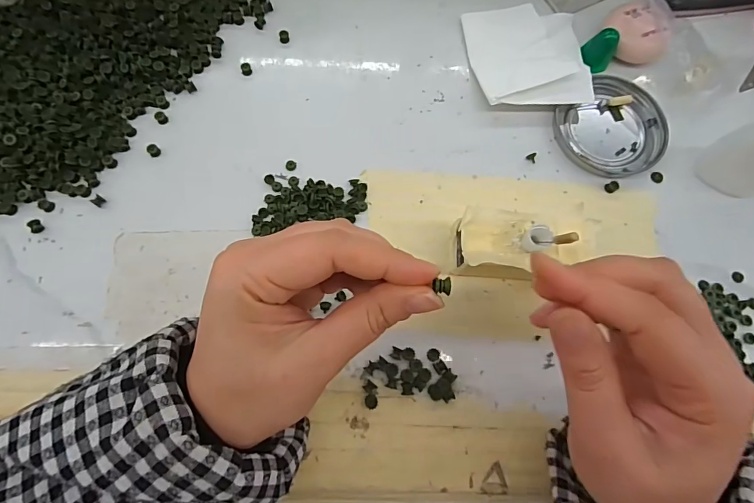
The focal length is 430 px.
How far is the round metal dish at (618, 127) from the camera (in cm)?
31.1
